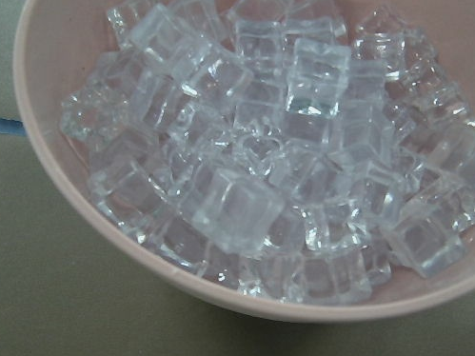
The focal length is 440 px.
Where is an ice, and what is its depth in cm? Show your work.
Location: (318, 77)
Opposite edges: (311, 114), (325, 43)
Size in pixels = √((325 - 311)² + (114 - 43)²) = 72 px
Actual size ≈ 3.1 cm
Depth = focal length × actual size / size in pixels = 440 × 3.1 / 72 = 18.9 cm
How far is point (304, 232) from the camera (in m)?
0.170
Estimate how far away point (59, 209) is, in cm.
22.6
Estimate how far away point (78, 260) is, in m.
0.216
